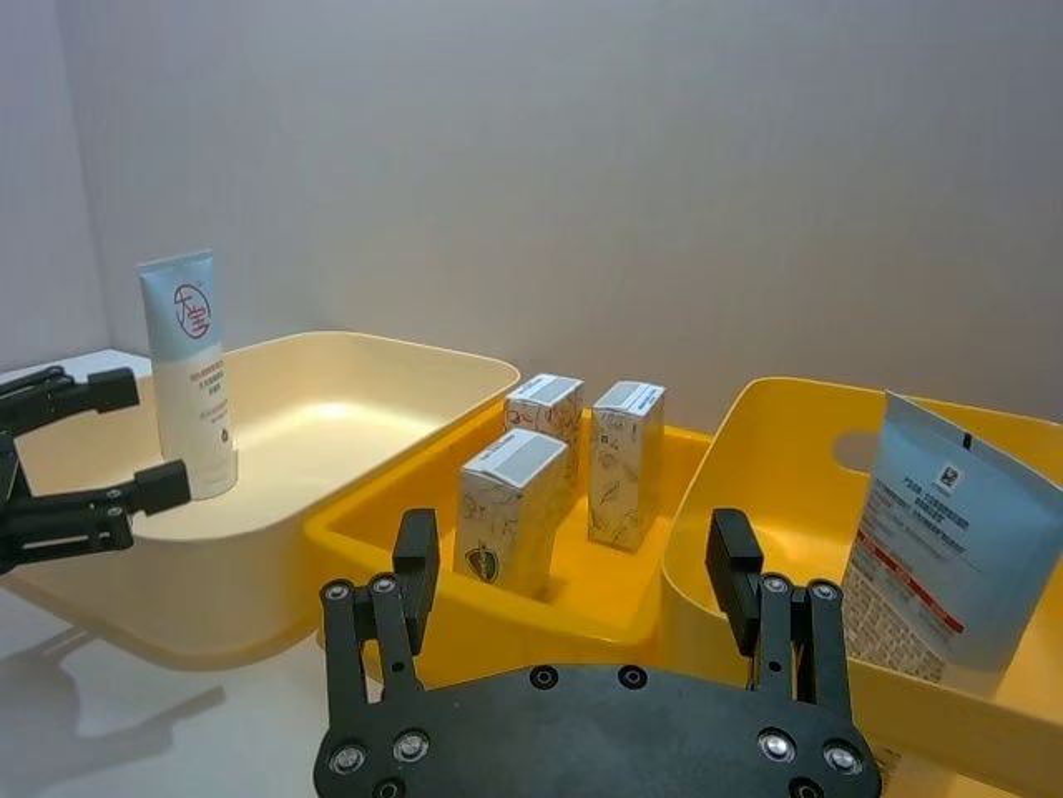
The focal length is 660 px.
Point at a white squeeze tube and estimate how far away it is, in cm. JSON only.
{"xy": [175, 283], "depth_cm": 43.5}
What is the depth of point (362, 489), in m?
0.37
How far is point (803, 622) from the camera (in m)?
0.14
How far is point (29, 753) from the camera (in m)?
0.28
